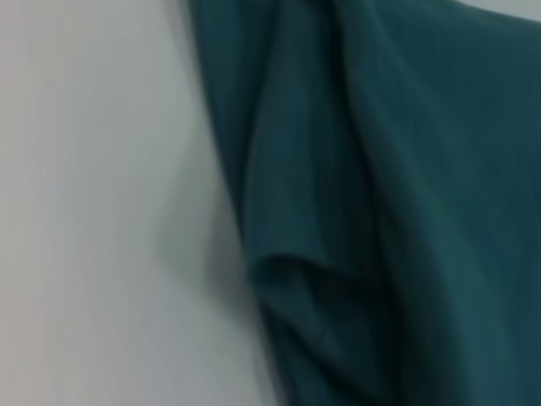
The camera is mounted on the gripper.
**Question:** Which sits closer to the camera, point (520, 175) or point (2, 145), in this frame?
A: point (2, 145)
B: point (520, 175)
**Answer:** A

**Question:** Range to point (60, 105)?
A: 107.9 centimetres
B: 226.0 centimetres
C: 24.6 centimetres
D: 51.5 centimetres
**Answer:** C

**Question:** What is the distance between the camera and point (291, 270)?
A: 14.7 centimetres
B: 24.8 centimetres
C: 8.7 centimetres
D: 5.2 centimetres
**Answer:** B

**Question:** Depth reading at point (94, 199)?
A: 39.7 centimetres
B: 13.9 centimetres
C: 23.5 centimetres
**Answer:** C

